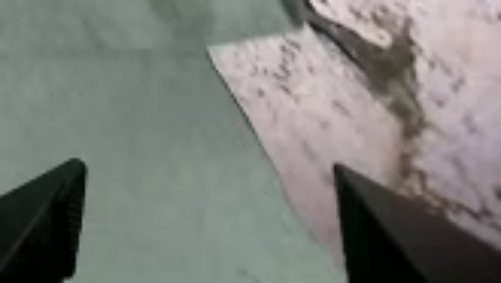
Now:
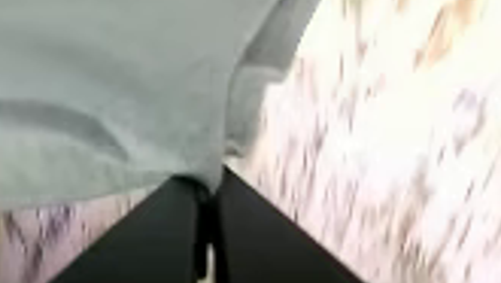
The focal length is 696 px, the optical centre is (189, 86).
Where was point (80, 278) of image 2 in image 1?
on the gripper
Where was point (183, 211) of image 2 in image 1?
on the gripper
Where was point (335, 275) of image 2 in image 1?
on the gripper
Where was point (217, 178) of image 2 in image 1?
on the gripper
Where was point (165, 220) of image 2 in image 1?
on the gripper
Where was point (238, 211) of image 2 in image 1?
on the gripper
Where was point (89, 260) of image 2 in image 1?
on the gripper
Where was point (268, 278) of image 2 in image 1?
on the gripper
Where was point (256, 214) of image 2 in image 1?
on the gripper
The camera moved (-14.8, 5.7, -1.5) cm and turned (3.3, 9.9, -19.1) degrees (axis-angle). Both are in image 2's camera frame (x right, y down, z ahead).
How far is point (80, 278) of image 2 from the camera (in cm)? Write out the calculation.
Same point in image 1: it moves with the camera, so can't triangulate
Depth ≈ 10.4 cm
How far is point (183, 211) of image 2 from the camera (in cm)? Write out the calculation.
Same point in image 1: it moves with the camera, so can't triangulate
Depth ≈ 13.3 cm
